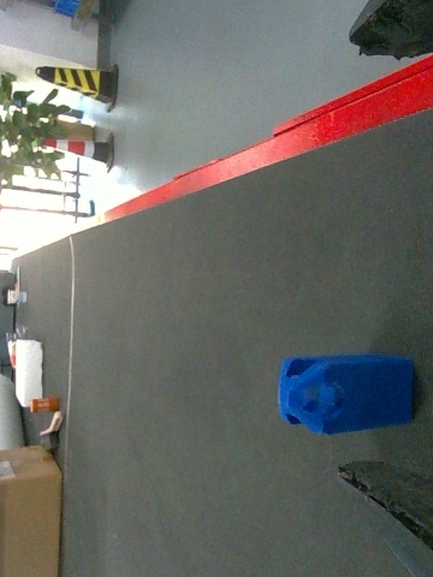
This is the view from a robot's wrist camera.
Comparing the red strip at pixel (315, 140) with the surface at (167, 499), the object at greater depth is the surface at (167, 499).
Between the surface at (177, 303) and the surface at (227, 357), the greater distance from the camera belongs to the surface at (177, 303).
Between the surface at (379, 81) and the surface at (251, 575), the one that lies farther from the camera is the surface at (251, 575).
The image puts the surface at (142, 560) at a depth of 0.783 meters.
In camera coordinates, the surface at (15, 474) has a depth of 1.398 meters.
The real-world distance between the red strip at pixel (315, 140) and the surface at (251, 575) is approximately 0.440 meters.
